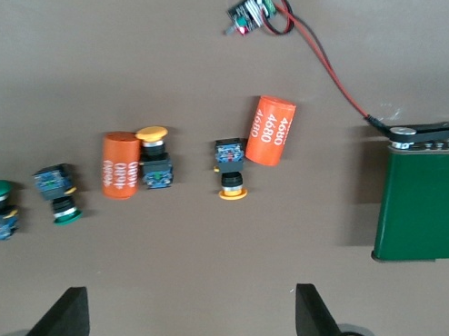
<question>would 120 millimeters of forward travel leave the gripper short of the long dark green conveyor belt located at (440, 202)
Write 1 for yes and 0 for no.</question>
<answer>1</answer>
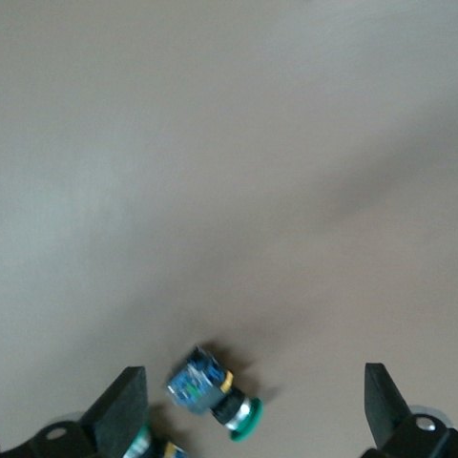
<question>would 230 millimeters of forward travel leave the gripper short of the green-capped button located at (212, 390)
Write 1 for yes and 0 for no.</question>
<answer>0</answer>
